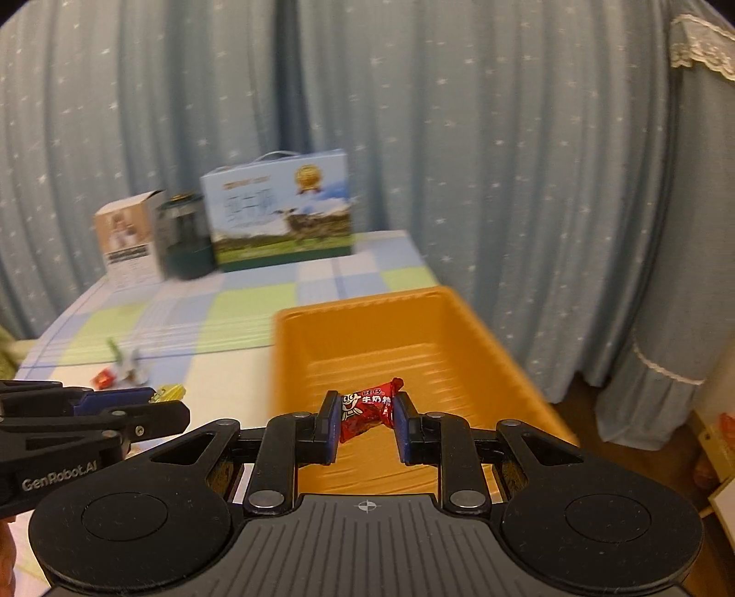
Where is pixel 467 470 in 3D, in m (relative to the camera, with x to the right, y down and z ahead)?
(0.022, 0.033, 0.067)

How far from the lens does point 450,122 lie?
2.404ft

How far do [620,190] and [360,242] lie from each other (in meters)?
0.805

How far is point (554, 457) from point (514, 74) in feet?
3.253

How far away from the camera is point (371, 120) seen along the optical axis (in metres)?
0.726

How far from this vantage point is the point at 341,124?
724mm

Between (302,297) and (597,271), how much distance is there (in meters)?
0.930

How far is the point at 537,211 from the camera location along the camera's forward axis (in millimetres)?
943

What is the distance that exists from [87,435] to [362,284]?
503mm

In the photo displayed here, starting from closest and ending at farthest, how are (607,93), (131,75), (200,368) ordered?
(200,368), (131,75), (607,93)

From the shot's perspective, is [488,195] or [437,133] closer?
[437,133]

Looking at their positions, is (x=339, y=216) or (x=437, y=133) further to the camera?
(x=437, y=133)

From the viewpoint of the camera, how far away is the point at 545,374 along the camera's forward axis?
119.5cm

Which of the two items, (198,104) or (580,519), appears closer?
(580,519)

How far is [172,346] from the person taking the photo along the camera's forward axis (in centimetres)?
45.2

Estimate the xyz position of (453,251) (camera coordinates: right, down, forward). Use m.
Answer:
(0.241, -0.186, 0.929)

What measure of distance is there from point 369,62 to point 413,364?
702mm

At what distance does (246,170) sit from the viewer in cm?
56.8

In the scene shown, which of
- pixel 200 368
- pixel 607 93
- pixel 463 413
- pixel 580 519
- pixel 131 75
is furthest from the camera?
pixel 607 93

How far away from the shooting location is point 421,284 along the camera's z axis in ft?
1.845

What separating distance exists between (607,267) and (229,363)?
3.562ft

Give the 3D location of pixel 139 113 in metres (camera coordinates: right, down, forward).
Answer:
(-0.579, -0.521, 0.613)

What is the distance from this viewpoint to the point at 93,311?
558 millimetres
